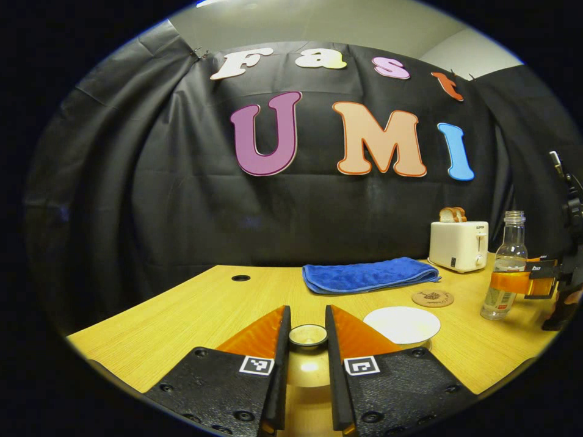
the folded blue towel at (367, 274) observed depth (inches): 16.2
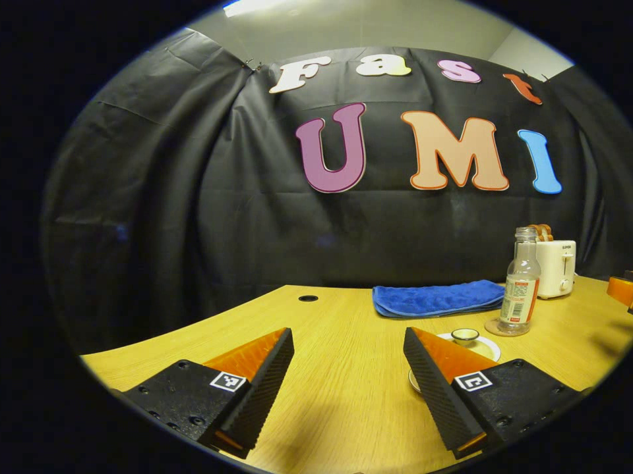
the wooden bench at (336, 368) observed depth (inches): 8.3
